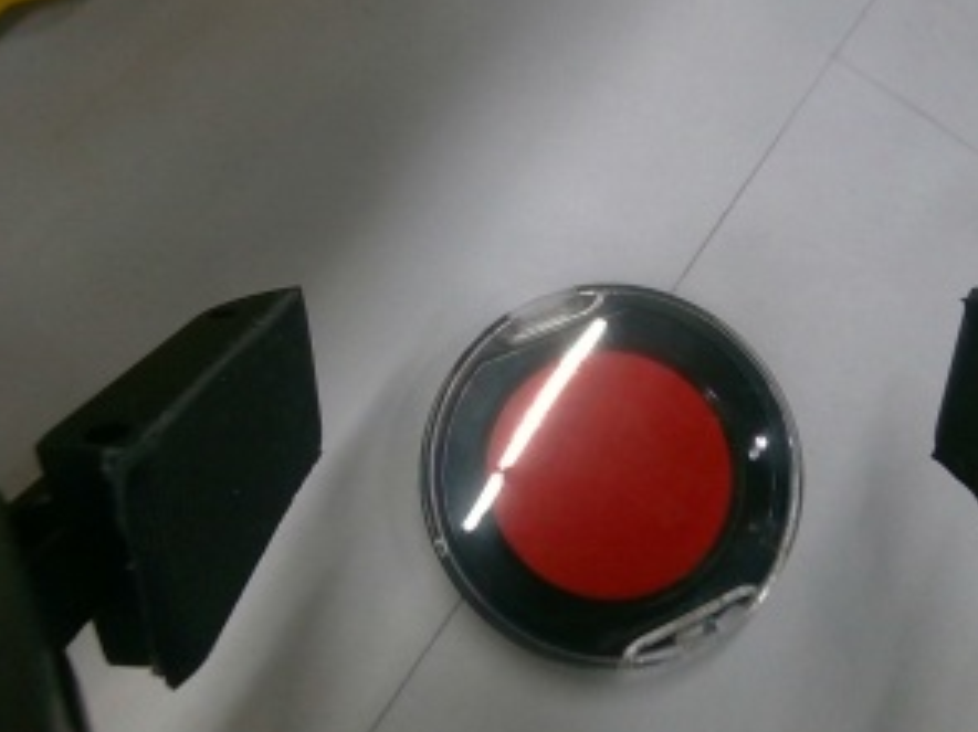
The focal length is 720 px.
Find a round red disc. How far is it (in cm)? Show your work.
Pixel: (611, 508)
Edge pixels: (610, 352), (610, 597)
Apparent span = 597 - 352 = 245 px
Actual span ≈ 4.0 cm
Distance from the camera = focal length * actual span / apparent span = 720 * 4.0 / 245 = 11.8 cm
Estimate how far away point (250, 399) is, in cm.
7.8
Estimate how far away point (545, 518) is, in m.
0.11
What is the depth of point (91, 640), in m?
0.11
